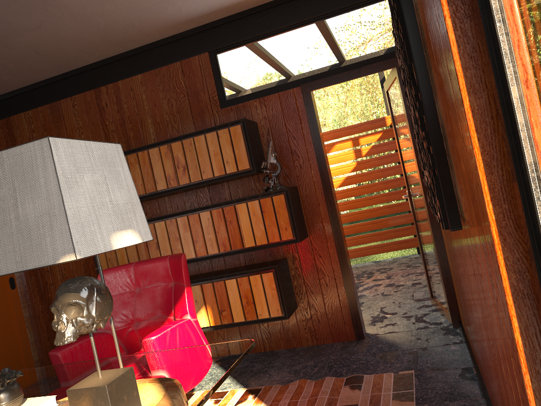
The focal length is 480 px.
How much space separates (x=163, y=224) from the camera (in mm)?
3533

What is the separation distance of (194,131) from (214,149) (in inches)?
18.3

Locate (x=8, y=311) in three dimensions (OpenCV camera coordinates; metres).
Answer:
(-2.28, 0.94, 4.13)

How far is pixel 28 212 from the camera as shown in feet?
3.41

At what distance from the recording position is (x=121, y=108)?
3.93m

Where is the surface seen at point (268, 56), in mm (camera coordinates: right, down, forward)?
(-16, -1108, 3587)

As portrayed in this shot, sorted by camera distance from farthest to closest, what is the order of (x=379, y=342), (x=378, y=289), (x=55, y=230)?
(x=378, y=289) > (x=379, y=342) > (x=55, y=230)

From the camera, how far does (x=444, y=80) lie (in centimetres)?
126

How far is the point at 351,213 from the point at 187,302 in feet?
14.8

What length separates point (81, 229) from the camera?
1.04 m

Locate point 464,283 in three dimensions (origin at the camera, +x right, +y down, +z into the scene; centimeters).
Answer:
(89, 37, 218)

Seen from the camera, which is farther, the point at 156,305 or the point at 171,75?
the point at 171,75

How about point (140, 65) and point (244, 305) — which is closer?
point (244, 305)

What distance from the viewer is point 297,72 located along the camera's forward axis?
3.53 metres

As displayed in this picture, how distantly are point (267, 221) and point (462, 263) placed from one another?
5.04 feet

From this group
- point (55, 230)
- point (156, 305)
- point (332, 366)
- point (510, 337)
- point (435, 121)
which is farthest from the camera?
point (332, 366)

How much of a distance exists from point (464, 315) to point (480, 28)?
215 cm

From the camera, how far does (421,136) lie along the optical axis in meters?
1.65

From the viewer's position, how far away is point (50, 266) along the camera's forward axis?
4.22 metres

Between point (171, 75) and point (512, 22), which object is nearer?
point (512, 22)

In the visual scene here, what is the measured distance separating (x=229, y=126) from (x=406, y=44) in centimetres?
198

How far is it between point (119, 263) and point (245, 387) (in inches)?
53.9

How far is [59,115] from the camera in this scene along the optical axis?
4101 millimetres
